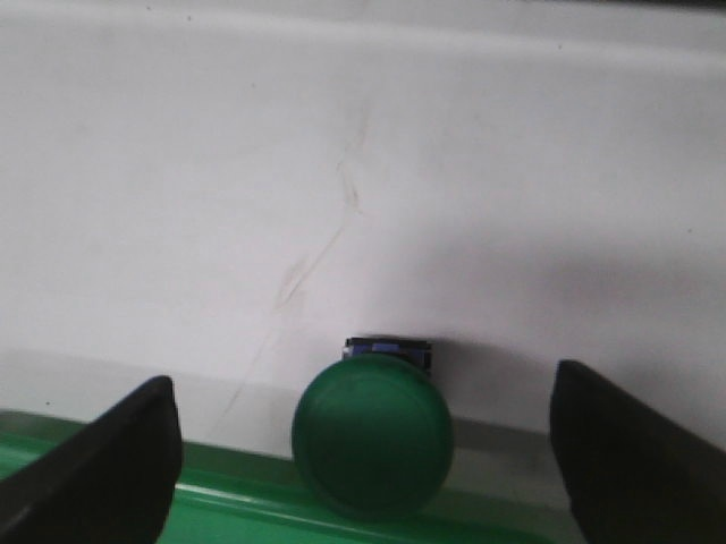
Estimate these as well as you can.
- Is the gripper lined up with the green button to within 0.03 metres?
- yes
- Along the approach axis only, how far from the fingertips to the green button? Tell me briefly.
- 0.013 metres or so.
